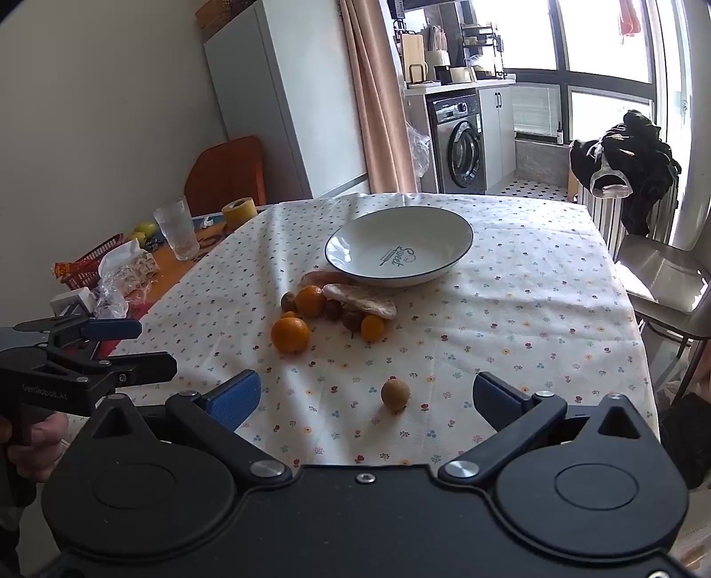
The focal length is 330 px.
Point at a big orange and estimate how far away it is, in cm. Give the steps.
Position in the image: (289, 335)
Edge pixels: (270, 333), (309, 338)
Span in pixels = sqrt((309 - 270)**2 + (338 - 333)**2) = 39 px
Actual span ~ 4.4 cm
Depth = focal length * actual span / span in pixels = 330 * 4.4 / 39 = 37.2 cm
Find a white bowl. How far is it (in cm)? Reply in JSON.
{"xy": [444, 231], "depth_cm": 47.8}
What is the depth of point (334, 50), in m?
1.069
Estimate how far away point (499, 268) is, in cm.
41.3
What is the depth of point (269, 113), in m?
1.103
